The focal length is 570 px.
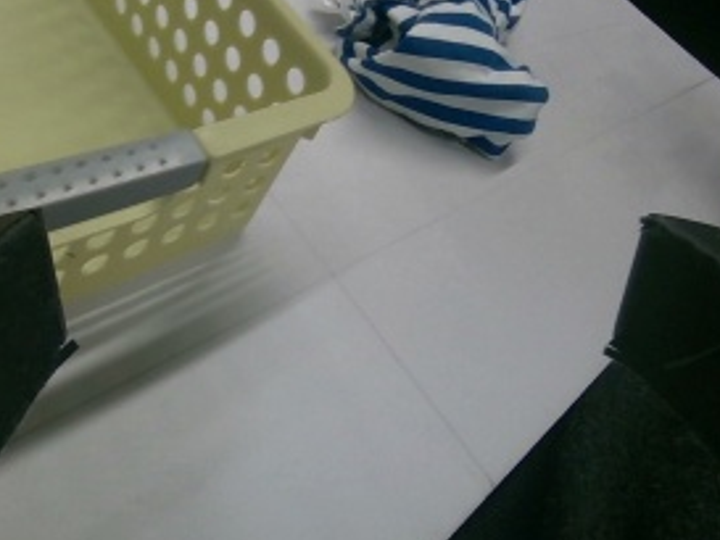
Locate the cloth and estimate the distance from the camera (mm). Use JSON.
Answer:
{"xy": [454, 48], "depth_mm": 301}

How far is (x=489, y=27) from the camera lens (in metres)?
0.32

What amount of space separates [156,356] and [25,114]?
0.384 ft

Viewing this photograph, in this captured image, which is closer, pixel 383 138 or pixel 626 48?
pixel 383 138

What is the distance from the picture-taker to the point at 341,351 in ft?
0.75

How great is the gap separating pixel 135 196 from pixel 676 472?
27.0cm

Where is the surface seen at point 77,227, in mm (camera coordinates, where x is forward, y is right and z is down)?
(156, -81, -12)

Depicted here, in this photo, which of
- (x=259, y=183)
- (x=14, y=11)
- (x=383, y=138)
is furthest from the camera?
(x=383, y=138)

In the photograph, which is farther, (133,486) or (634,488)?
(634,488)

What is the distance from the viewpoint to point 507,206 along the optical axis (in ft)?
1.11

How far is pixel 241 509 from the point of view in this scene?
17.8 cm

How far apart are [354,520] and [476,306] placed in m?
0.12

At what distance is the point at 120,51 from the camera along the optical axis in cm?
26.1

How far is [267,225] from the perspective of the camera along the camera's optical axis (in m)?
0.25

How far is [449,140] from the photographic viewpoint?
347 mm

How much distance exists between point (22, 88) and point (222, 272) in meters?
0.12

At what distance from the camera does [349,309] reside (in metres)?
0.24

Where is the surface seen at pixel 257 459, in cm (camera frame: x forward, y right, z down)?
(18.9, -3.5, 6.4)
